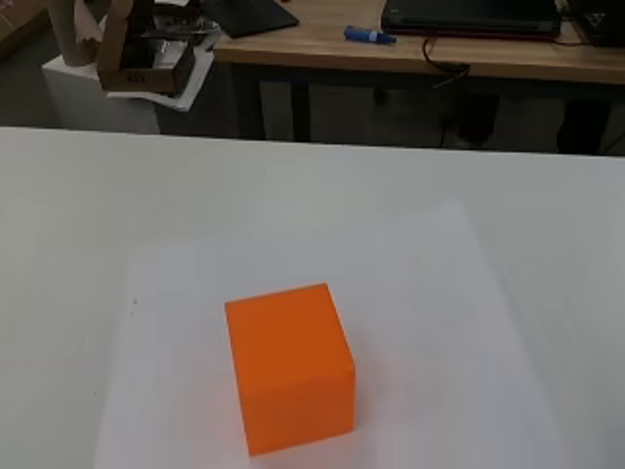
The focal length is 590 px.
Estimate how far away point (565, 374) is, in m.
0.501
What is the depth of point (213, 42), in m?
1.699
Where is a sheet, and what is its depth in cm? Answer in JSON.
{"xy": [440, 333], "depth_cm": 53.6}
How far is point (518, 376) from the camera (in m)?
0.501
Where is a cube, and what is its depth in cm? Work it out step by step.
Location: (291, 366)
Opposite edges: (280, 291), (308, 443)
Size in the image = sqrt((308 - 280)**2 + (443 - 291)**2) = 155 px
Physical size ~ 11.8 cm
Depth = focal length * physical size / size in the image = 590 * 11.8 / 155 = 44.9 cm
